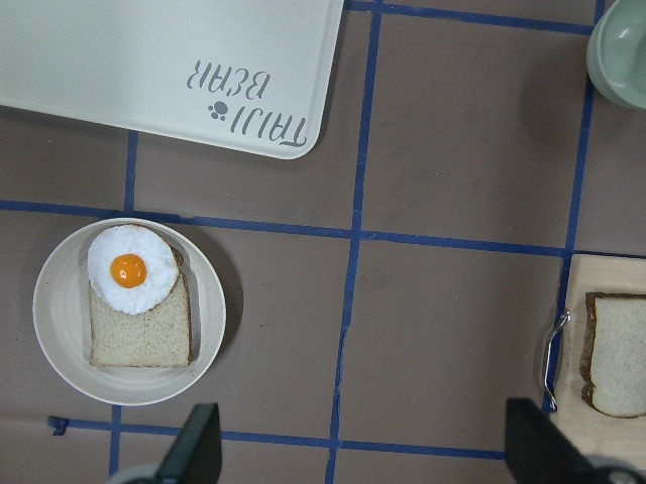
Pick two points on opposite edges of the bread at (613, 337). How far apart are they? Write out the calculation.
Actual size ≈ 13.6 cm
Edge pixels: (613, 294), (613, 415)
Size in the image = 415 - 294 = 121 px
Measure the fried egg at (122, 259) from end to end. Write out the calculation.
Actual size ≈ 9.3 cm
Edge pixels: (98, 235), (162, 299)
Size in the image = √((162 - 98)² + (299 - 235)²) = 91 px
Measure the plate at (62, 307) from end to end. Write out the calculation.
Actual size ≈ 20.0 cm
Edge pixels: (60, 243), (197, 379)
Size in the image = √((197 - 60)² + (379 - 243)²) = 193 px
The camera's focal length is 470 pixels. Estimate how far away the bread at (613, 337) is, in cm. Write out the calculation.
Depth = focal length · actual size / size in the image = 470 · 13.6 / 121 = 52.8 cm
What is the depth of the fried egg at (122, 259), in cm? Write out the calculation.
Depth = focal length · actual size / size in the image = 470 · 9.3 / 91 = 48.0 cm
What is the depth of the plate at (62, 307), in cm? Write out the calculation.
Depth = focal length · actual size / size in the image = 470 · 20.0 / 193 = 48.7 cm
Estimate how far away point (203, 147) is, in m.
0.499
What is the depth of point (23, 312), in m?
0.512
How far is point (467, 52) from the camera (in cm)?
49.7
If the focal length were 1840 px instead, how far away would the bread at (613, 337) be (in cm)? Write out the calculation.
Depth = focal length · actual size / size in the image = 1840 · 13.6 / 121 = 206.8 cm
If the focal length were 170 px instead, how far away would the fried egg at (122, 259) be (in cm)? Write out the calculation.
Depth = focal length · actual size / size in the image = 170 · 9.3 / 91 = 17.4 cm
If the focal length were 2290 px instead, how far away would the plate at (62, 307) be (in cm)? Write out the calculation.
Depth = focal length · actual size / size in the image = 2290 · 20.0 / 193 = 237.3 cm
